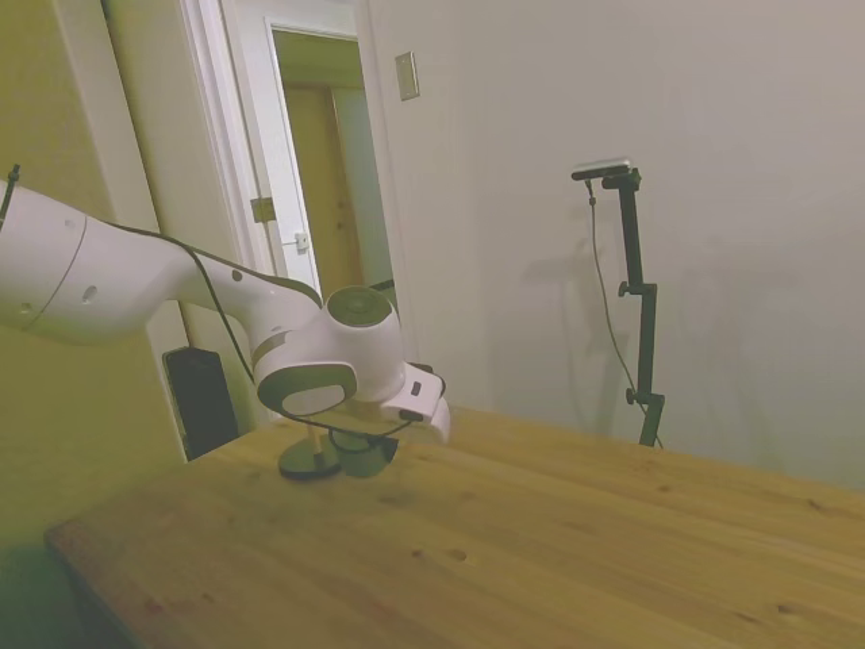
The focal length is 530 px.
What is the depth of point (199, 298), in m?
0.60
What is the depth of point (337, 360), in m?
0.59
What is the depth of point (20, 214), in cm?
39.3
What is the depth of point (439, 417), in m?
0.70
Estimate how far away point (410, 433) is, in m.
0.74
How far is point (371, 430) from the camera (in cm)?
75.4
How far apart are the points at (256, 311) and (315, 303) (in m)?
0.07
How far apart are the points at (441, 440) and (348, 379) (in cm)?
19.4
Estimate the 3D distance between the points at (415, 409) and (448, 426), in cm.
7.7
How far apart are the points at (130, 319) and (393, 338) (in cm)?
26.1
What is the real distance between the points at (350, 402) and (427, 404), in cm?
9.7
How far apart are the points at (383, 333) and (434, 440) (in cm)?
22.0
